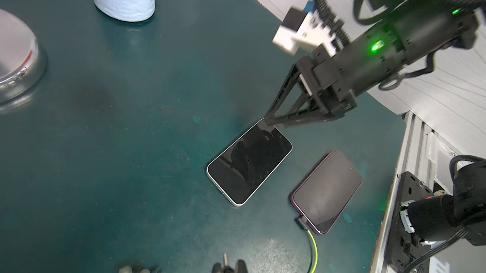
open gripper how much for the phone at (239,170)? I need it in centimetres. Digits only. 7.1
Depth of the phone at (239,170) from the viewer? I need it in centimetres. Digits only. 29.6
